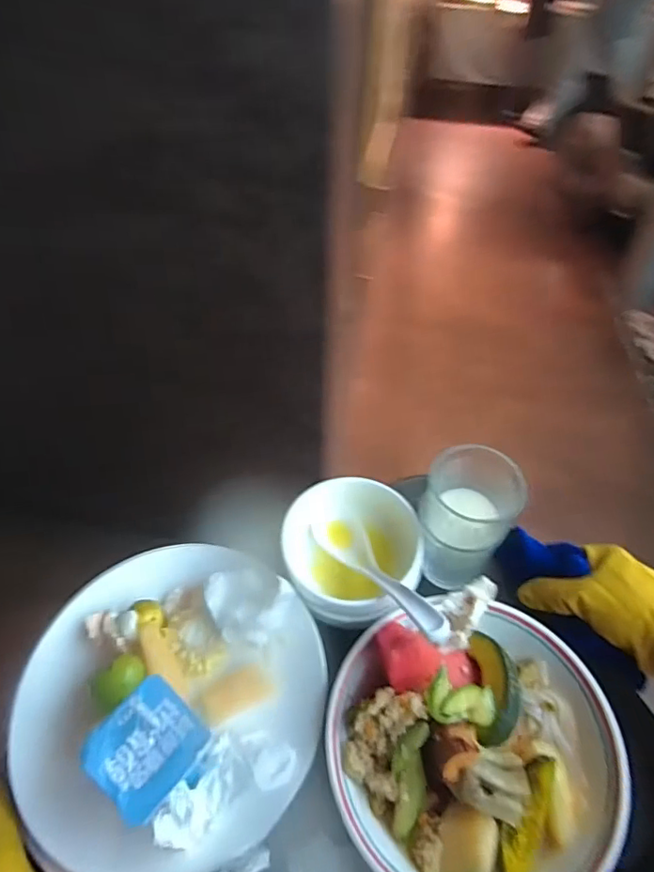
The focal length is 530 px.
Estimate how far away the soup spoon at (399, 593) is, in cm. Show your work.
Edges: (316, 521), (451, 636)
True span across the line of sight ≈ 13.9 cm
Apparent span = √((451 − 316)² + (636 − 521)²) = 177 px
Depth = focal length × true span ÷ apparent span = 530 × 13.9 ÷ 177 = 41.6 cm
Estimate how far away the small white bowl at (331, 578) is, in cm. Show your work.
Edges: (352, 476), (352, 627)
True span across the line of sight ≈ 13.6 cm
Apparent span = 627 − 476 = 151 px
Depth = focal length × true span ÷ apparent span = 530 × 13.6 ÷ 151 = 47.7 cm
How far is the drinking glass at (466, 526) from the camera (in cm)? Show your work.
Edges: (460, 445), (459, 589)
True span across the line of sight ≈ 12.0 cm
Apparent span = √((460 − 459)² + (589 − 445)²) = 144 px
Depth = focal length × true span ÷ apparent span = 530 × 12.0 ÷ 144 = 44.2 cm
